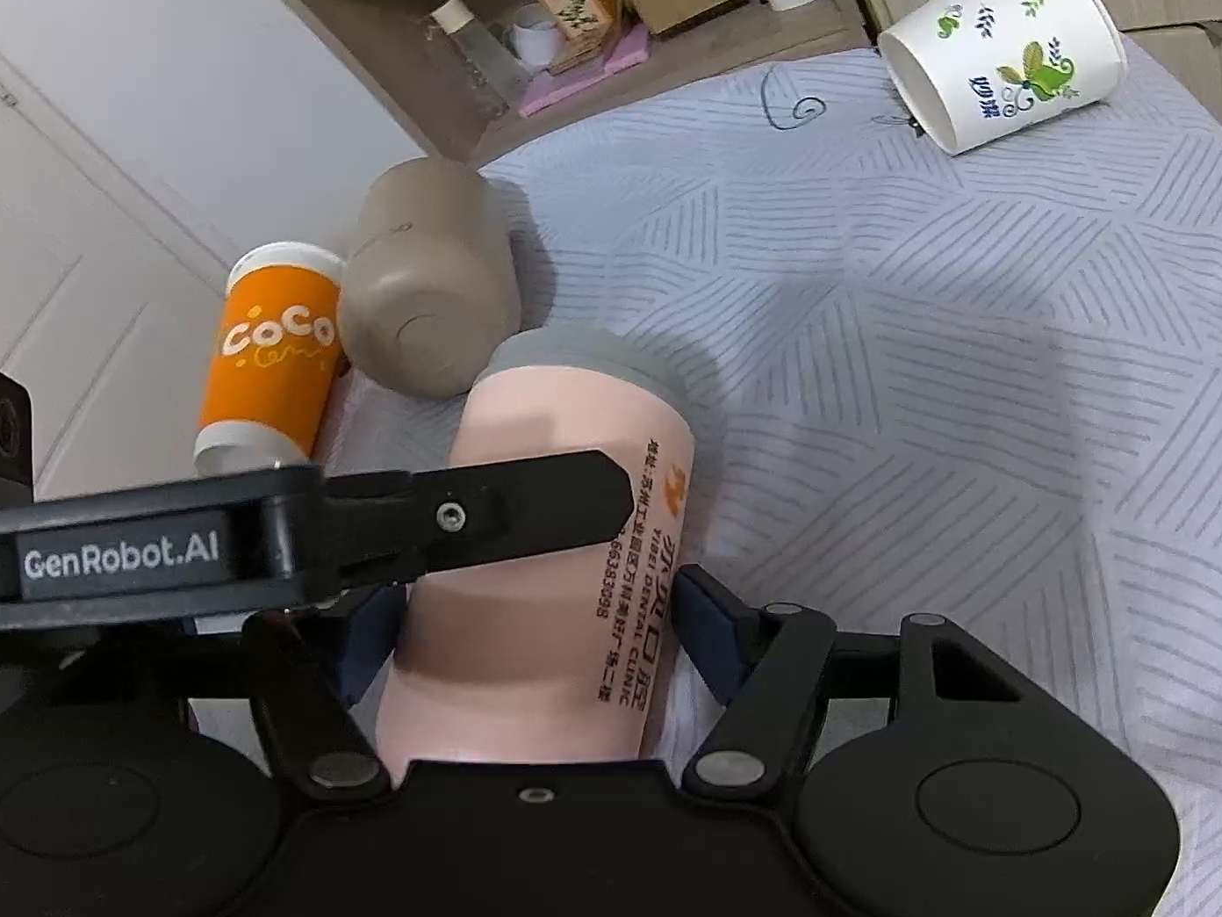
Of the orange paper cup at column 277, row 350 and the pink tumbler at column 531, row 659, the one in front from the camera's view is the pink tumbler.
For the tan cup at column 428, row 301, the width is 0.069 m.
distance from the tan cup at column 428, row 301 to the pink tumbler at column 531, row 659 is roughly 0.158 m
